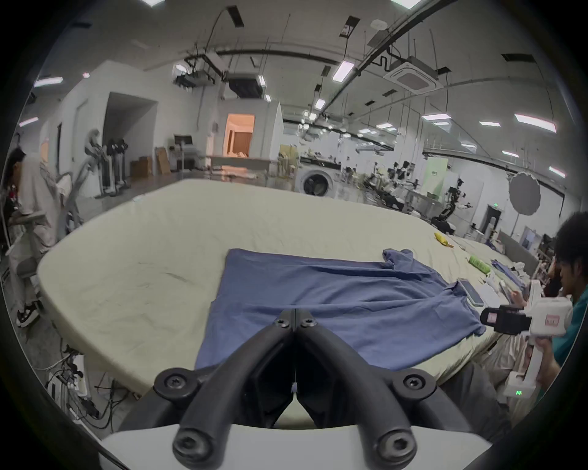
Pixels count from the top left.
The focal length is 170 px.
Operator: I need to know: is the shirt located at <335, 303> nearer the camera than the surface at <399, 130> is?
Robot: Yep
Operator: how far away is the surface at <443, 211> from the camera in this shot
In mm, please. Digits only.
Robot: 3403
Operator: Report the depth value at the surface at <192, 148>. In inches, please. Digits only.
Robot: 196.6
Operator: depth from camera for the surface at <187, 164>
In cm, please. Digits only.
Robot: 492.5
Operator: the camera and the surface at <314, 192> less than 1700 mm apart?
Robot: Nope
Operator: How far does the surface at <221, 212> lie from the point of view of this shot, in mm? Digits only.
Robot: 619
